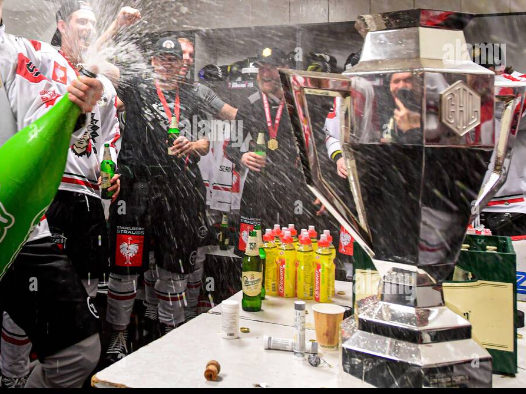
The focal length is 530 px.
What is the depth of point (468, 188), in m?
1.085
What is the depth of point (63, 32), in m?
2.160
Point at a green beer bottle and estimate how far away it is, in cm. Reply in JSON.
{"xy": [11, 195], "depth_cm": 149.3}
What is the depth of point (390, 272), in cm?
117.9
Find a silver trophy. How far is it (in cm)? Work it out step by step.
Location: (409, 184)
Opposite edges: (403, 12), (415, 386)
Size in pixels = √((415 - 403)² + (386 - 12)²) = 374 px
Actual size ≈ 78.6 cm
Depth = focal length · actual size / size in pixels = 530 · 78.6 / 374 = 111.4 cm
